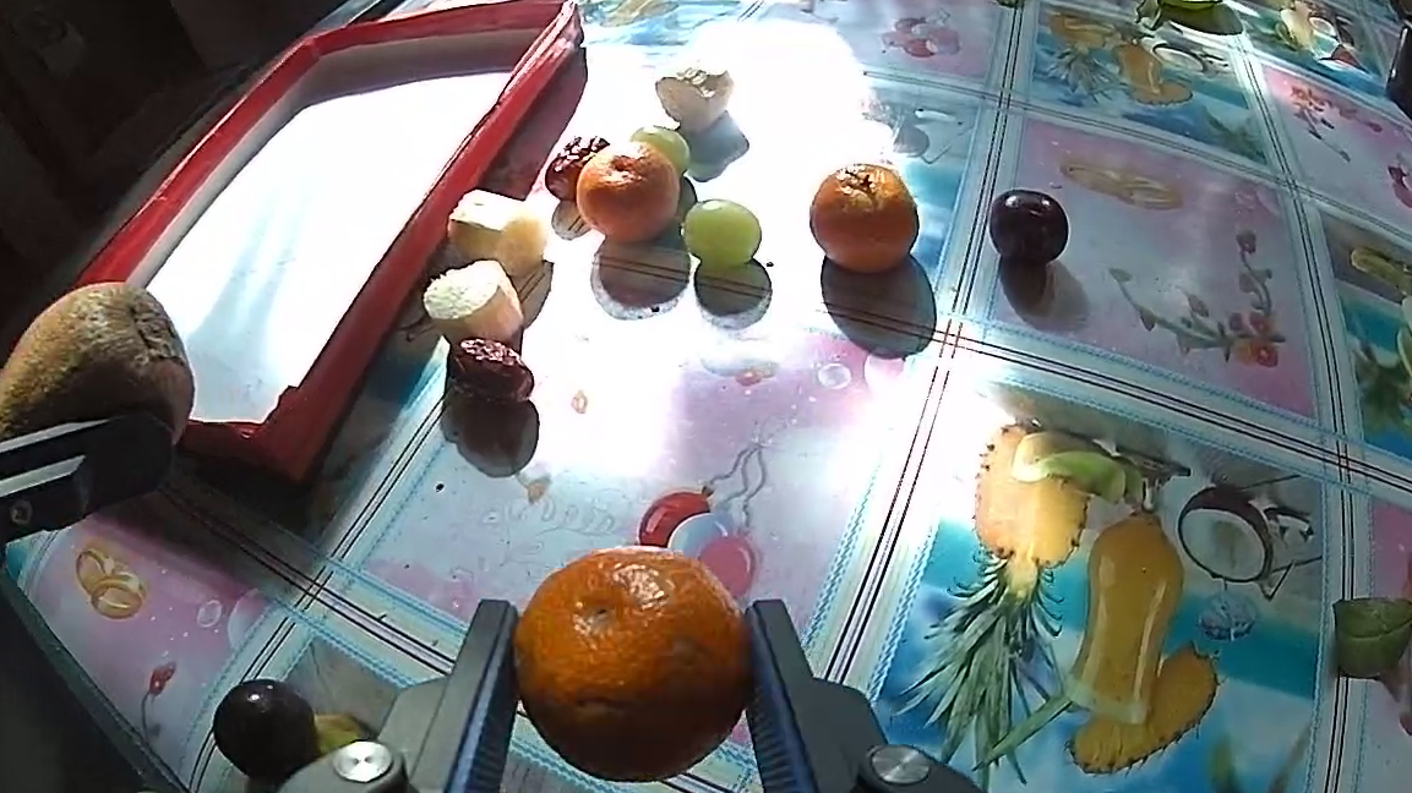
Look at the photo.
**In a horizontally mirrored copy of this shot, the orange at (631, 646) sits on which side of the brown kiwi, right or left?**
Left.

**Cutting the print down the middle and keeping only the left piece, would you still have most of the brown kiwi?**
Yes.

